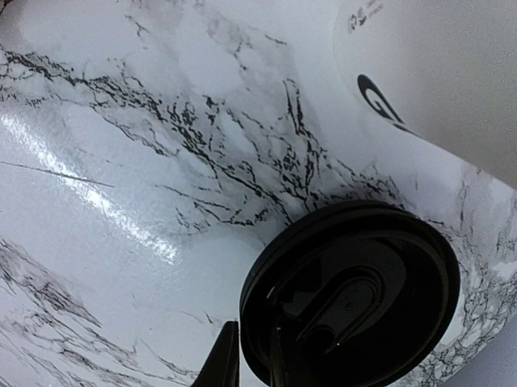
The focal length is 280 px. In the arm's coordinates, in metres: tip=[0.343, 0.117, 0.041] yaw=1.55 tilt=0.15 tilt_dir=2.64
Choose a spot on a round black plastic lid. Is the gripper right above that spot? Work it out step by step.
Round black plastic lid: at (358, 282)
Spot straight below the gripper: (249, 284)
Gap right in the image ≈ 0.046 m
Gap up in the image ≈ 0.007 m
Image right, in the arm's axes = (cos(yaw), sin(yaw)) = (cos(1.55), sin(1.55)) = (0.021, 1.000)
Image up, in the arm's axes = (-sin(yaw), cos(yaw)) = (-1.000, 0.021)
Move = gap right × image right + gap up × image up = 0.046 × (0.021, 1.000) + 0.007 × (-1.000, 0.021) = (-0.006, 0.046) m
Target = tip + move = (0.343, 0.117) + (-0.006, 0.046) = (0.337, 0.163) m
Distance to move = √((-0.006)² + 0.046²) = 0.046 m
Lined up (within 0.02 m)? 0.046 ≥ 0.02, so no
